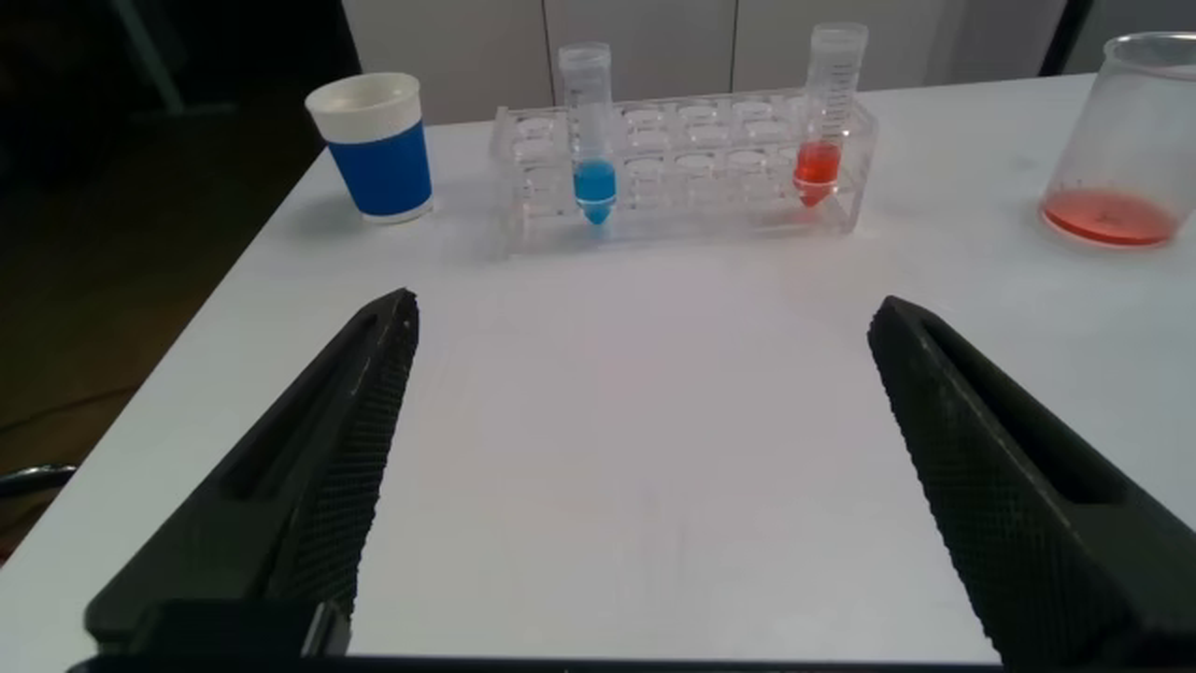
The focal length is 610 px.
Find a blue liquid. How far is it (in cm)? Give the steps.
Pixel: (595, 187)
Endpoints: (595, 159), (595, 223)
Span in the image = 223 - 159 = 64 px
Actual span ~ 4.2 cm
Distance from the camera = focal length * actual span / span in the image = 610 * 4.2 / 64 = 40.0 cm
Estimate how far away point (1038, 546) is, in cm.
7.3
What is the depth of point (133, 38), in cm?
275.3
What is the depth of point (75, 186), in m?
2.364
